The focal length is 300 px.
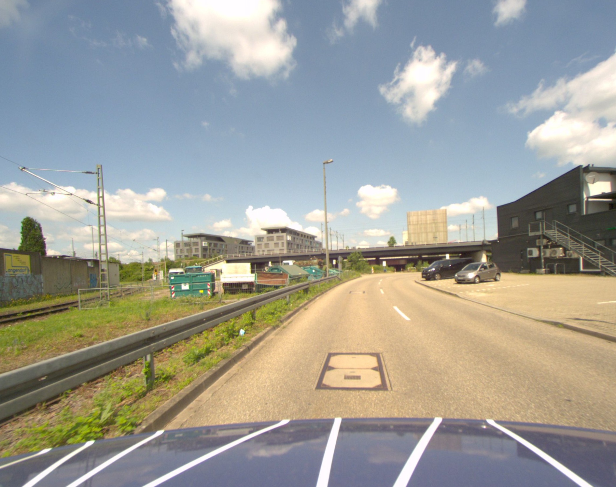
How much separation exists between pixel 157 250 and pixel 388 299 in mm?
41740

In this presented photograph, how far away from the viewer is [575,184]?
22311 millimetres

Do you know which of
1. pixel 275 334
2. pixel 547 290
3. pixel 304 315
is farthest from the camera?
pixel 547 290

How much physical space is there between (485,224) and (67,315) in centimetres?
7565

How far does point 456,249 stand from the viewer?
72480 mm

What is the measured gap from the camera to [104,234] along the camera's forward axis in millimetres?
16970

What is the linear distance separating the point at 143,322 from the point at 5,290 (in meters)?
16.1

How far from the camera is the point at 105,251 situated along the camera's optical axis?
1683cm

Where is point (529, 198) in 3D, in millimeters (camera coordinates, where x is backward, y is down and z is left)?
(-26860, -4310, -21500)

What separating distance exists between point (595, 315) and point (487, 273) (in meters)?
12.9

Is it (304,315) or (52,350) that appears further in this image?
(304,315)

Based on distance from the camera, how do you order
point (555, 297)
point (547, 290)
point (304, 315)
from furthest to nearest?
point (547, 290)
point (555, 297)
point (304, 315)

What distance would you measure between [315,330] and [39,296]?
87.5 ft

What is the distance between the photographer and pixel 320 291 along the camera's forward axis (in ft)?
56.4

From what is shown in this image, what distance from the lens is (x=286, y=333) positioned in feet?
24.8

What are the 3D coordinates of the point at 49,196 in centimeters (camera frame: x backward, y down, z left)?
(-1656, -220, 1269)

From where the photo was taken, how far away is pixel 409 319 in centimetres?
926

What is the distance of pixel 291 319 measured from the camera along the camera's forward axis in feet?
30.6

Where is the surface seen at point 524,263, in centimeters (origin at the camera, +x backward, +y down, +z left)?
(-2718, 199, -2171)

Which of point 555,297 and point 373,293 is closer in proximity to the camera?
point 555,297

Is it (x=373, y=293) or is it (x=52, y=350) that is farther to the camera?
(x=373, y=293)

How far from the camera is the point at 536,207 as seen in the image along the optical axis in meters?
25.9

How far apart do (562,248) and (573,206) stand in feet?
12.2
